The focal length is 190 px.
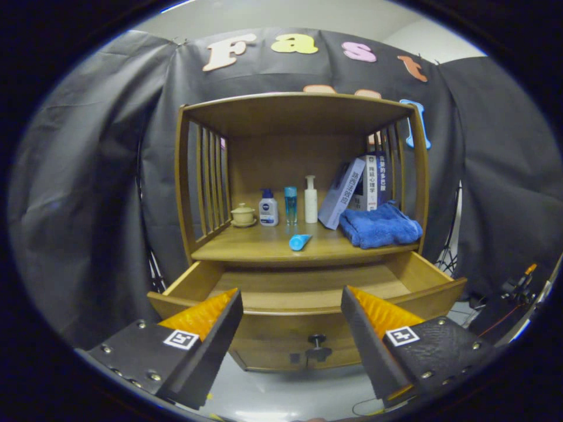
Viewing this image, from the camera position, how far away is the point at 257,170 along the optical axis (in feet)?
2.324

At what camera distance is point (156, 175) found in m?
0.683

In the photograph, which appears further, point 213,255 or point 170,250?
point 170,250

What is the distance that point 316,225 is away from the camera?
0.629m

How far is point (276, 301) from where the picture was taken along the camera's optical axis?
0.386m

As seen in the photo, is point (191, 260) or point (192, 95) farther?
point (192, 95)

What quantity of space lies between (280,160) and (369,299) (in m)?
0.659

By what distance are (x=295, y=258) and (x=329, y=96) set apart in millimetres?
403

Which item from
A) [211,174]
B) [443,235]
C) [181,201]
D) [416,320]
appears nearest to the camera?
[416,320]

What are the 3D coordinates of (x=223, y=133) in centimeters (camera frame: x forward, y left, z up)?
(58.2, 20.0, 30.2)

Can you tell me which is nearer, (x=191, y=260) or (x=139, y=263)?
(x=191, y=260)

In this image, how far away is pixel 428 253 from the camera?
806mm

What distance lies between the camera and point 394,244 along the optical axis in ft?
1.227

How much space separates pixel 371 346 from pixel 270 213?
0.584m

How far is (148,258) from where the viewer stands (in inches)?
26.08

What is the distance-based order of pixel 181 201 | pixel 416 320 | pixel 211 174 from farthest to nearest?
1. pixel 211 174
2. pixel 181 201
3. pixel 416 320

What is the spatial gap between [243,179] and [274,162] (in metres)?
0.138

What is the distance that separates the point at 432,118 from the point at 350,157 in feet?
2.032

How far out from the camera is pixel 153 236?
690 millimetres

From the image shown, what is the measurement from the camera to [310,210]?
2.191 ft

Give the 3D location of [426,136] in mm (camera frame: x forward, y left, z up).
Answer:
(683, -704, 441)

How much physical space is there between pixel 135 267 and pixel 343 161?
3.179ft

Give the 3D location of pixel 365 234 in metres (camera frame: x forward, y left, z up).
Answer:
(0.375, -0.177, -0.055)
